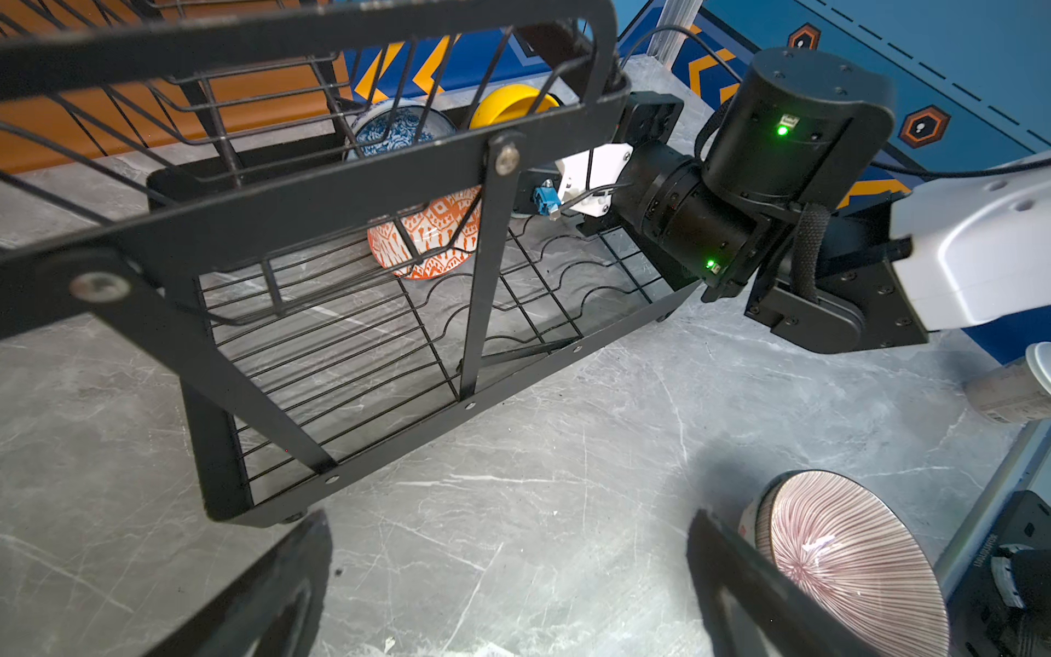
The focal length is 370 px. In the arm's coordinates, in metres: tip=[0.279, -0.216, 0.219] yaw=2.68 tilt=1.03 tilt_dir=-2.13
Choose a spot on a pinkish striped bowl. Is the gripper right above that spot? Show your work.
Pinkish striped bowl: pixel (823, 528)
Spot straight below the gripper: (463, 556)
Offset right in the picture ≈ 0.273 m
Offset up in the picture ≈ 0.015 m
Picture right, in the arm's axes = (cos(yaw), sin(yaw)) = (cos(2.68), sin(2.68)) = (-0.895, 0.445)
Picture up, in the arm's axes = (-sin(yaw), cos(yaw)) = (-0.445, -0.895)
Move = offset right × picture right + offset up × picture up = 0.273 × (-0.895, 0.445) + 0.015 × (-0.445, -0.895) = (-0.251, 0.108) m
New position = tip + move = (0.279, -0.216) + (-0.251, 0.108) = (0.028, -0.108) m
Length of the move = √((-0.251)² + 0.108²) = 0.273 m
Lined up (within 0.02 m)? 0.273 ≥ 0.02, so no
